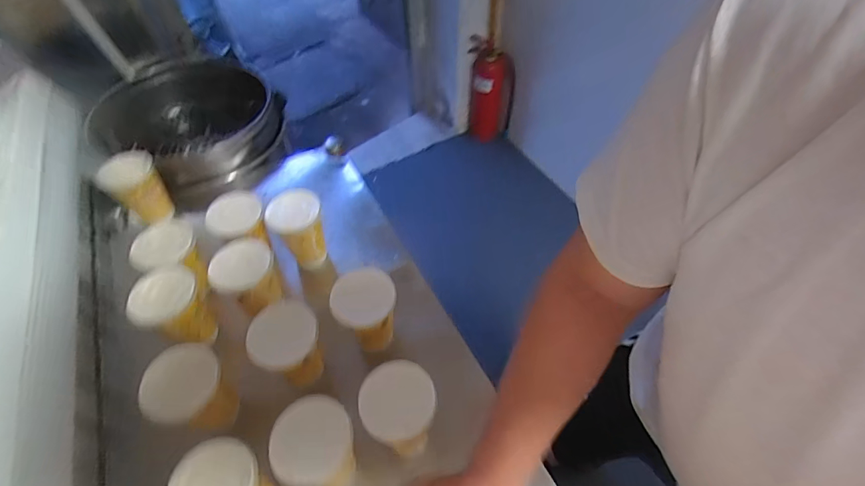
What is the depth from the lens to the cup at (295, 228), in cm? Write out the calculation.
Edges: (304, 188), (305, 268)
True size across the view ≈ 12.3 cm
Apparent size = √((305 - 304)² + (268 - 188)²) = 80 px
Focal length ≈ 420 px
Depth = focal length · true size / apparent size = 420 · 12.3 / 80 = 64.6 cm
